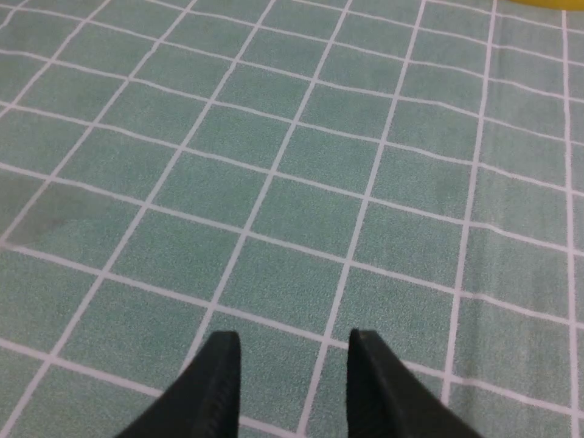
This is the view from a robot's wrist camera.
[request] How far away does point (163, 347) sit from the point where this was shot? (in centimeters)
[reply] about 21.8 centimeters
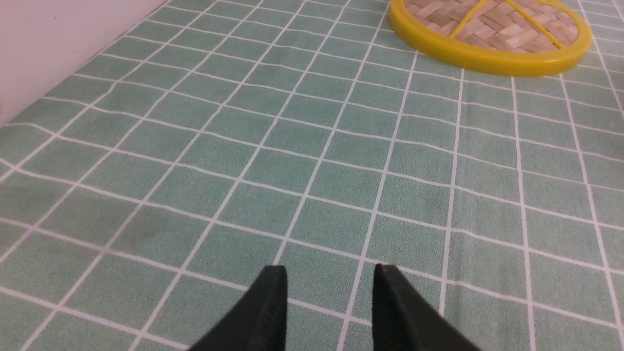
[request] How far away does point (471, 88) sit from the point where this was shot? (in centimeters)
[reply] about 42.0 centimeters
